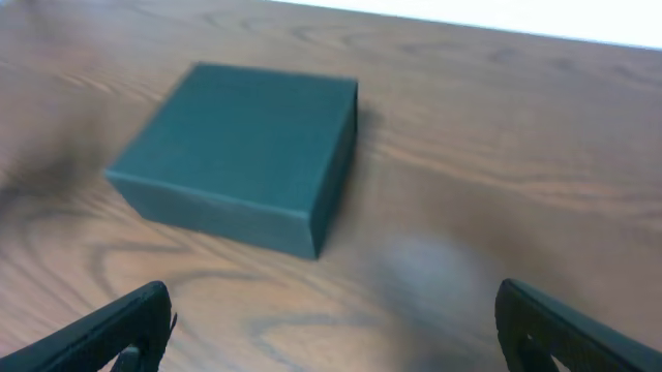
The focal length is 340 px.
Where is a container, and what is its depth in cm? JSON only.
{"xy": [243, 150], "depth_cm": 31.0}
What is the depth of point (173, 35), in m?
0.61
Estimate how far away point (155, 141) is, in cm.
32.6
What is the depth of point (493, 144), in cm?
40.7
